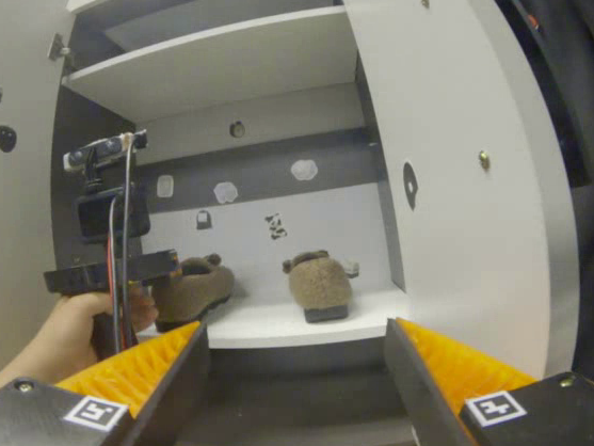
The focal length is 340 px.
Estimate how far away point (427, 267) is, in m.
0.249
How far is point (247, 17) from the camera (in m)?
0.639
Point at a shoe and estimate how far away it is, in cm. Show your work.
Position in the image: (319, 282)
Endpoints: (293, 295), (348, 277)
Size in pixels = √((348 − 293)² + (295 − 277)²) = 58 px
Actual size ≈ 7.2 cm
Depth = focal length × actual size ÷ size in pixels = 340 × 7.2 ÷ 58 = 42.2 cm
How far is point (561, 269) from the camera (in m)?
0.090
